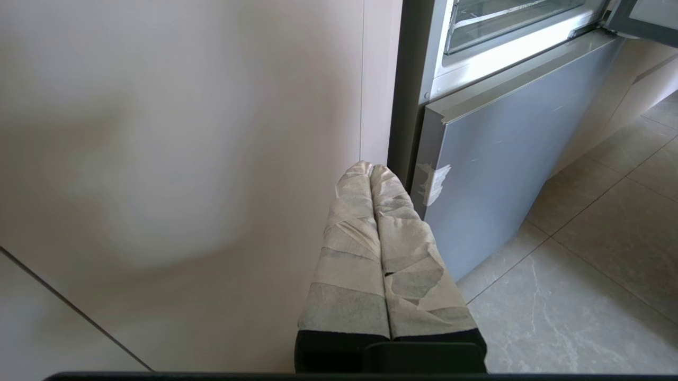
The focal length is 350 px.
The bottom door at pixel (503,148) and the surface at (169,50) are 63.6 cm apart.
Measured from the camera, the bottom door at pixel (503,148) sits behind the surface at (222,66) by 36.2 cm.
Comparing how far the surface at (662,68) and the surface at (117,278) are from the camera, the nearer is the surface at (117,278).
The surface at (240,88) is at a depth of 37.6 cm.
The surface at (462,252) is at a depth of 98.9 cm.
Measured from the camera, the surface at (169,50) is 31.2 cm away.
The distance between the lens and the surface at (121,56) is 29.3 cm.
